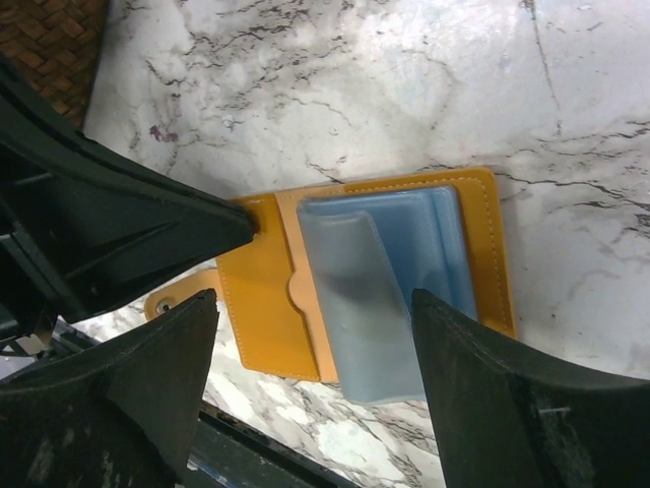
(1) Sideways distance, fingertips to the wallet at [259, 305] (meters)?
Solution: left 0.03 meters
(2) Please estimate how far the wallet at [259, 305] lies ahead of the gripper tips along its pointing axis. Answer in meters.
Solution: 0.04 meters
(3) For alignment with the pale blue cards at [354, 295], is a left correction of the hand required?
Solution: no
